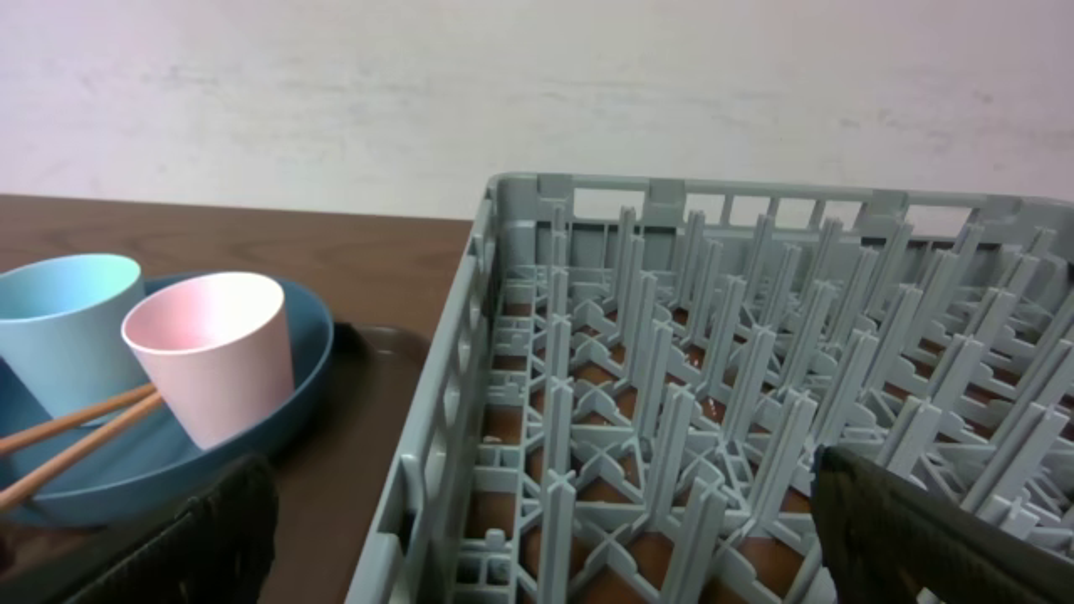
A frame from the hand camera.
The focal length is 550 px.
1. Rotate the picture 90 degrees clockwise: which edge, top or bottom, is the pink cup now closer to?
(A) top
(B) bottom
(A) top
2. To slide the pink cup away from the centre of the photo, which side of it should I push, right or left?
(A) right
(B) left
(A) right
